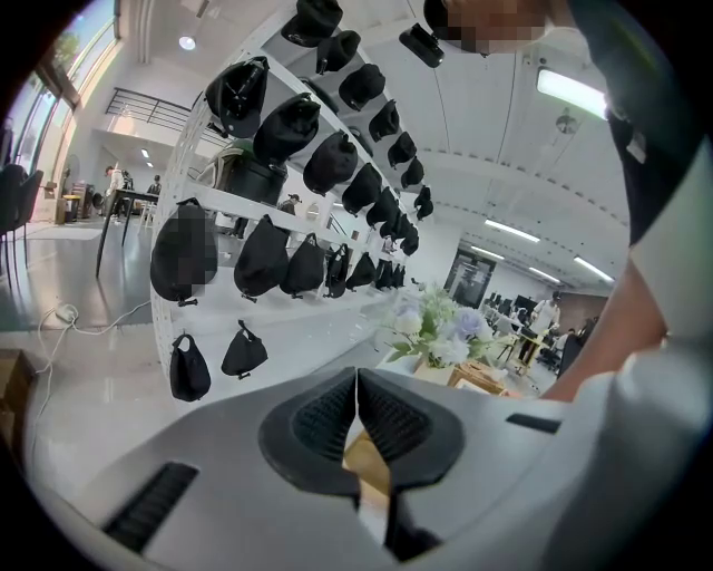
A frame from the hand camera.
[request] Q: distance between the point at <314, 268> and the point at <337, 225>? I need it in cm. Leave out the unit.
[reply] 402.5
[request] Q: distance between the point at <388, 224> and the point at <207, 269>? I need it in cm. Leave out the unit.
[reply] 105.0
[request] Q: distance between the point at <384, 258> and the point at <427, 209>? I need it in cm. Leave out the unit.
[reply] 85.4
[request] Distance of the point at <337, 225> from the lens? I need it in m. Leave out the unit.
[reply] 4.305
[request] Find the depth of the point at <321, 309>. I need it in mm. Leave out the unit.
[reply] 891
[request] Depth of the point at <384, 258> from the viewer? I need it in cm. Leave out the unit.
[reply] 138.9
